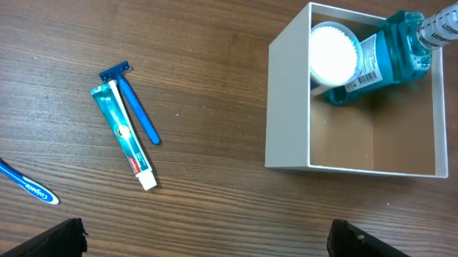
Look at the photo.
[INFO] gripper lateral delta to the blue razor at pixel (x=114, y=74): Left: 11.8 cm
[INFO] forward gap from fingertips along the gripper's pointing direction to the blue razor at pixel (x=114, y=74): 25.8 cm
